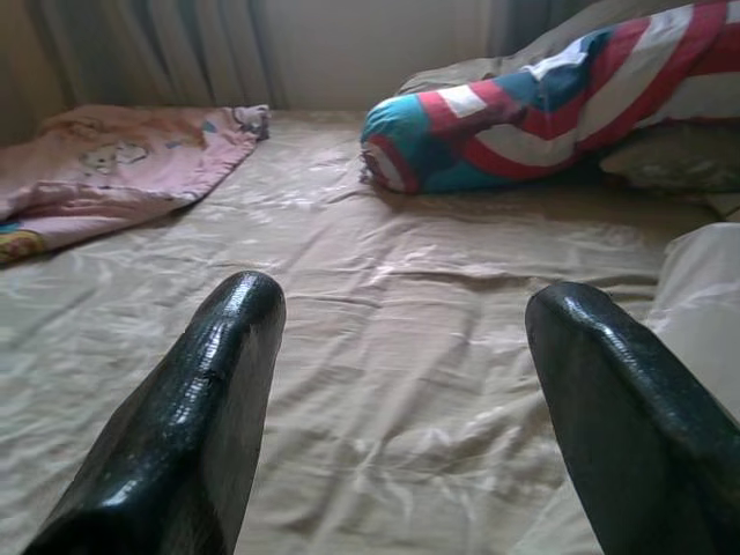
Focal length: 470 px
depth of the spot at [153, 54]
139.1 cm.
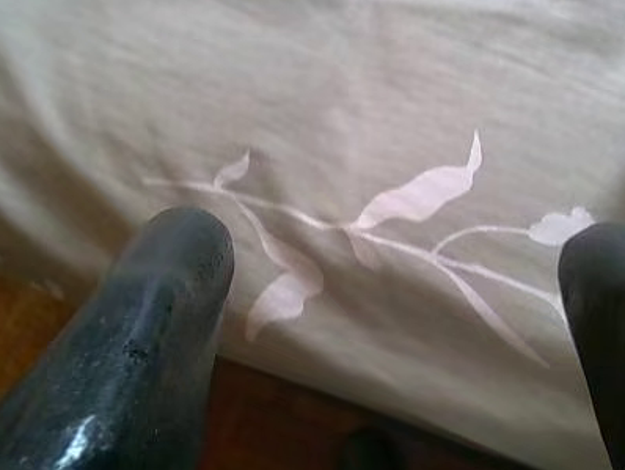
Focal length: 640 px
depth of the spot at [278, 43]
29.2 cm.
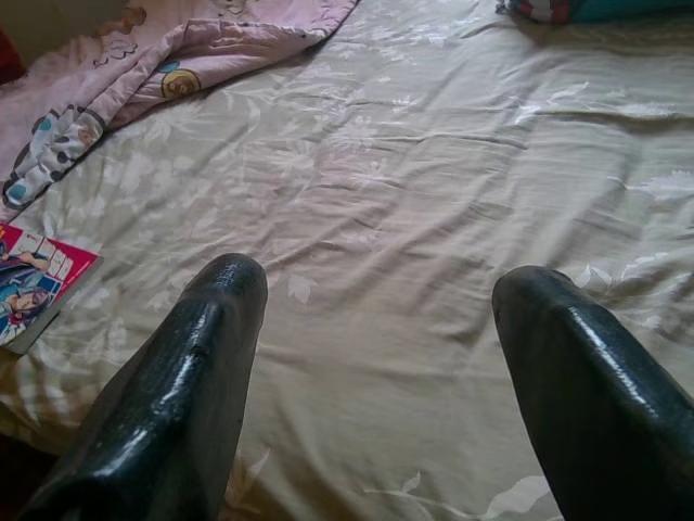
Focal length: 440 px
depth of the spot at [130, 244]
58.5 cm.
